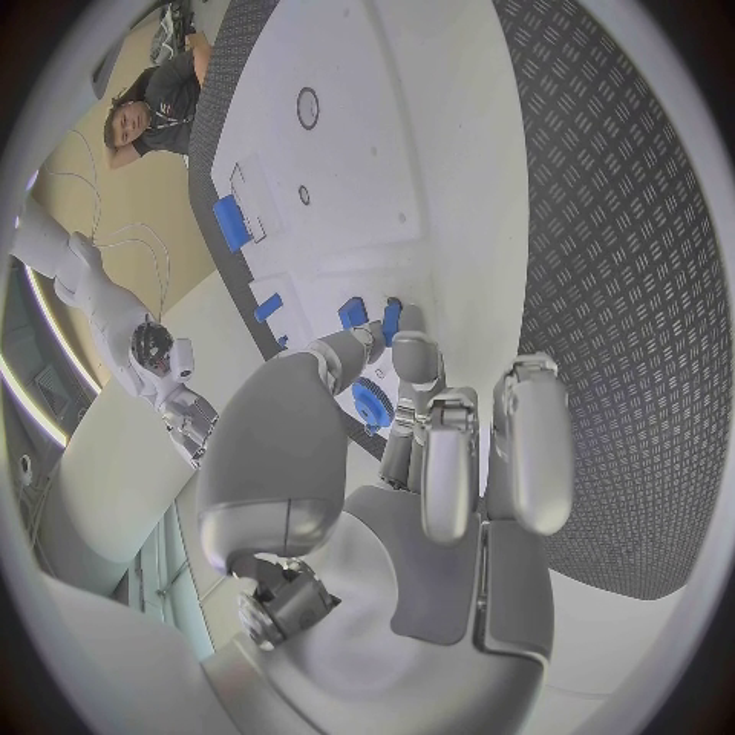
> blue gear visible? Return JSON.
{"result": true}
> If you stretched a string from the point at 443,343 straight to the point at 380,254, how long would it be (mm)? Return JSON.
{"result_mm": 59}
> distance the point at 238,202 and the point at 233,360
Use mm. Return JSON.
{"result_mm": 1416}
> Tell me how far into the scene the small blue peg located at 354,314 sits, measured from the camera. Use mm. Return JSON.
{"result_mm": 147}
